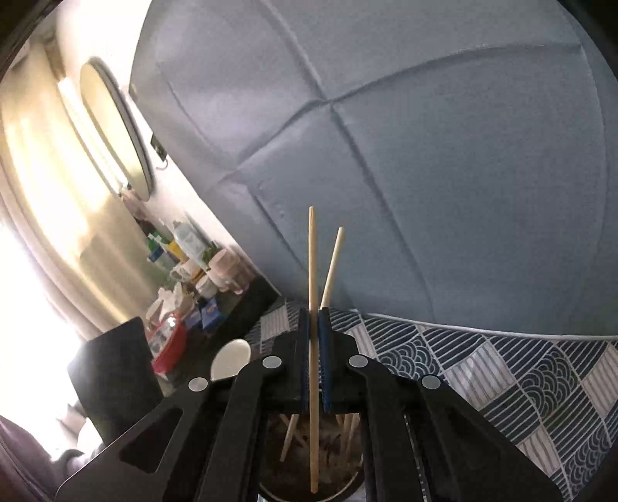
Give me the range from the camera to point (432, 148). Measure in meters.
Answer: 0.143 meters
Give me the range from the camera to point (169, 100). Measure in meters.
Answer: 0.264 meters
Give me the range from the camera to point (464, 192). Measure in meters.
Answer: 0.151 meters
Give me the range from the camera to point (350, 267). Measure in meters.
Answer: 0.325 meters
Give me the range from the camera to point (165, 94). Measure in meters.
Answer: 0.257 meters
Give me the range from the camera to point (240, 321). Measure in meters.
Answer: 0.534 meters
